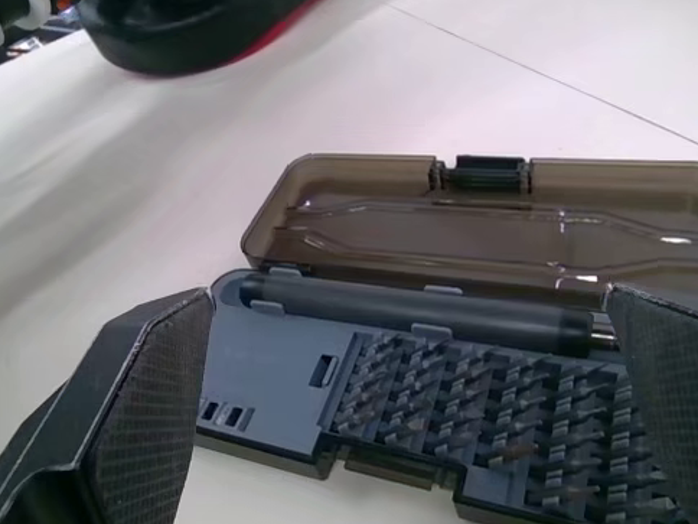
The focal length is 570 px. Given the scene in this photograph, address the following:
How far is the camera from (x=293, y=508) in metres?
0.196

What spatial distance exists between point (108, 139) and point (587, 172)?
33.4 cm

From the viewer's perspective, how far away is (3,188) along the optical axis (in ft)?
1.339

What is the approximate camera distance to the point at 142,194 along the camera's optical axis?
0.362 metres

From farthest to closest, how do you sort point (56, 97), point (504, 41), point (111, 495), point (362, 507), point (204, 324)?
point (56, 97), point (504, 41), point (362, 507), point (204, 324), point (111, 495)

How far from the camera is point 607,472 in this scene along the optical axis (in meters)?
0.172

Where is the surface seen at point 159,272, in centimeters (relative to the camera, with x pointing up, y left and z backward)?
(-0.5, 10.2, -30.3)

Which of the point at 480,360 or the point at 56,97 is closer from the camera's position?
the point at 480,360

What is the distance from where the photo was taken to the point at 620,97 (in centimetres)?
33.1

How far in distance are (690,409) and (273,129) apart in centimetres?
33.7

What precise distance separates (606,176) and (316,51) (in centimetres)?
26.5

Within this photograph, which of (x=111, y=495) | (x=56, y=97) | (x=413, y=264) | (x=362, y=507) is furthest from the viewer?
(x=56, y=97)

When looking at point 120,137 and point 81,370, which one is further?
point 120,137

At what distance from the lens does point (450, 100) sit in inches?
14.33

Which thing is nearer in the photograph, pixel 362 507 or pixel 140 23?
pixel 362 507

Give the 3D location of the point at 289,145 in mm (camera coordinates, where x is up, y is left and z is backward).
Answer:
(75, 38, -365)

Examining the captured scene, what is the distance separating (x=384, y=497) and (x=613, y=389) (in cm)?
8.5

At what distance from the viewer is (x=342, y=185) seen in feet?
1.011

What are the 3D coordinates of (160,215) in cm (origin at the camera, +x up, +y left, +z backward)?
(2.8, 11.4, -34.0)

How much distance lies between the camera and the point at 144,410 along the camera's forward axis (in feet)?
0.229

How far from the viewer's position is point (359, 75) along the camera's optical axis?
16.17 inches

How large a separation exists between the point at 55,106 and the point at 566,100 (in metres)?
0.415

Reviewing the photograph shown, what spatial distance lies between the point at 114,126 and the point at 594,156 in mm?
343
